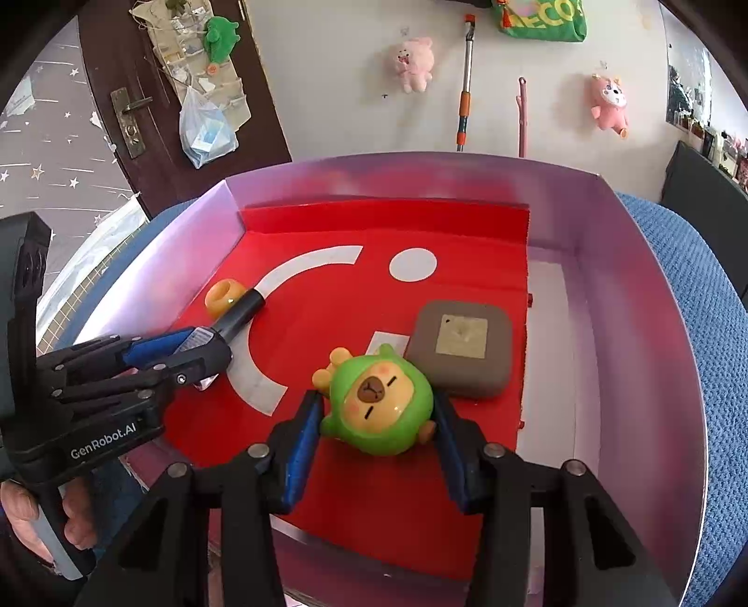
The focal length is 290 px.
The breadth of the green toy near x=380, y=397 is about 3.8 cm.
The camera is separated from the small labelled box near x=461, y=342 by 12.4 cm.
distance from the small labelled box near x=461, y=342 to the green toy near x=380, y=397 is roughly 4.8 cm
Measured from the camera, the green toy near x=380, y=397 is 9.8 cm away.
